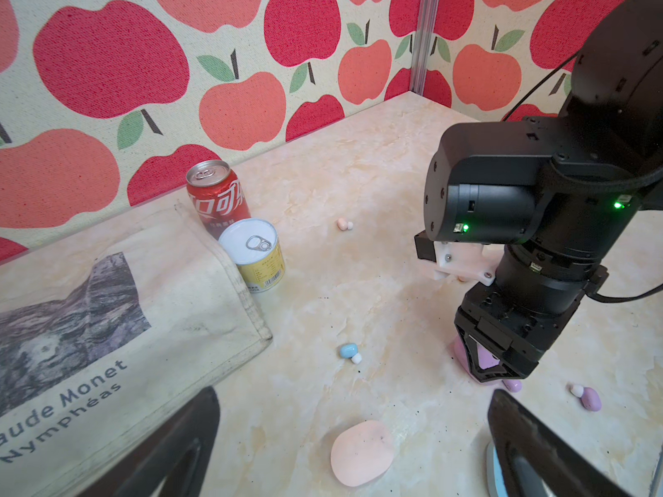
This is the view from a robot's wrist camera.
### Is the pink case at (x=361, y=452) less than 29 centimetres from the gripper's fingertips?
Yes.

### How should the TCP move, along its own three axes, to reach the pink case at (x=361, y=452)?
Right by 0.7 centimetres, down by 18.0 centimetres and forward by 8.0 centimetres.

